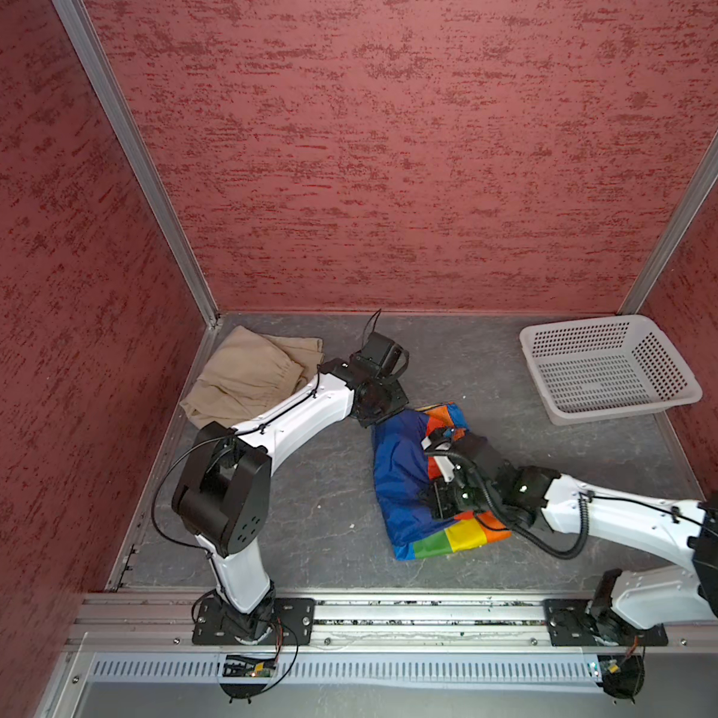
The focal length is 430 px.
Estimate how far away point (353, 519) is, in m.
0.871
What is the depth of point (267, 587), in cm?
65.6
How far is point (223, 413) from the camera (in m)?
0.994
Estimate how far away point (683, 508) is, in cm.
47.6
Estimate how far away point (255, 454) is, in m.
0.477
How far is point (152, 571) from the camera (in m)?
0.804
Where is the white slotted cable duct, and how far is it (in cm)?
(583, 666), 71.8 cm
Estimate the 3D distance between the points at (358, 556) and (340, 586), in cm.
5.9
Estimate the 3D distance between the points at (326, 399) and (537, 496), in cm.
31.4
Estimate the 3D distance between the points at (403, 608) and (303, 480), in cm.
31.7
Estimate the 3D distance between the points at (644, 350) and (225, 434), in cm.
102.8
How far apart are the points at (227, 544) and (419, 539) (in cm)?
42.5
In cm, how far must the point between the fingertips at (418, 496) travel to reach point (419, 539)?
7.9
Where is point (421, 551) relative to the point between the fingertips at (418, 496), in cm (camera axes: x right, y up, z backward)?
0.5, -9.7, 1.6
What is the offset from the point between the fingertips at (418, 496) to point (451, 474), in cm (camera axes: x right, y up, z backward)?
5.4, 6.0, 6.6
